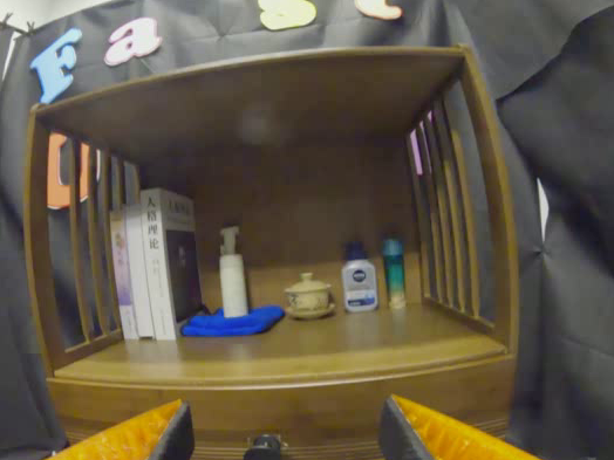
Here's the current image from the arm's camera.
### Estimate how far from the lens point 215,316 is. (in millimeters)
approximately 602 millimeters

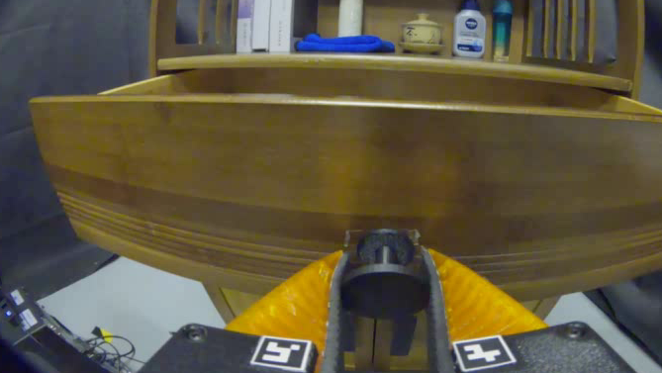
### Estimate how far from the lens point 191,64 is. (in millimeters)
approximately 286 millimeters

